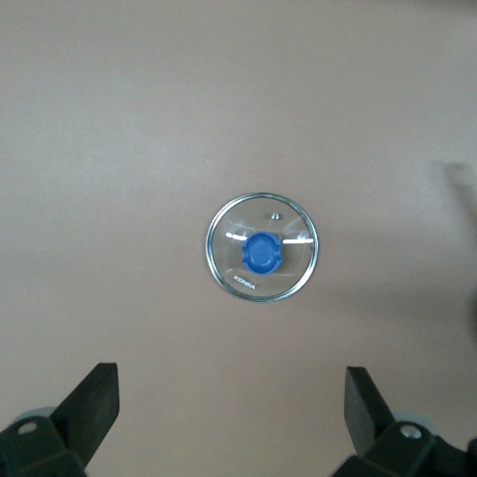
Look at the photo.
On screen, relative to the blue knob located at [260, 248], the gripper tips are lower.
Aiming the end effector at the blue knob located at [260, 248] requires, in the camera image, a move up.
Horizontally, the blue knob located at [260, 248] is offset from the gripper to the right.
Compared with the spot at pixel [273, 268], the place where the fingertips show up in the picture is lower.
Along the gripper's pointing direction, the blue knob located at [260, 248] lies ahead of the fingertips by 382 millimeters.
